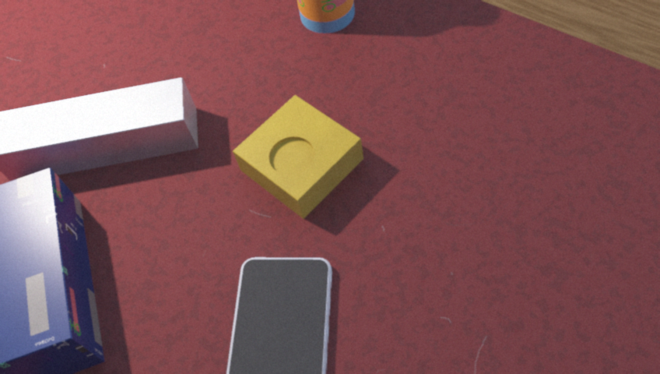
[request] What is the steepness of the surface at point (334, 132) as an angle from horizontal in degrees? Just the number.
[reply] 0
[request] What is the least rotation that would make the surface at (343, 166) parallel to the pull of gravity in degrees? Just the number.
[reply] 0
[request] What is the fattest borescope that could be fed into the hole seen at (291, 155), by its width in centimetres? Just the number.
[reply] 3.8
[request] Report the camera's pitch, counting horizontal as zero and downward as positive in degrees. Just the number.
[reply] 58
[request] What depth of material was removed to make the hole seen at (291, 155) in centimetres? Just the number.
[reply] 0.4
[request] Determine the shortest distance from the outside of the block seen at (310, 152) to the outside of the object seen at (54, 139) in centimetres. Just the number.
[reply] 4.8
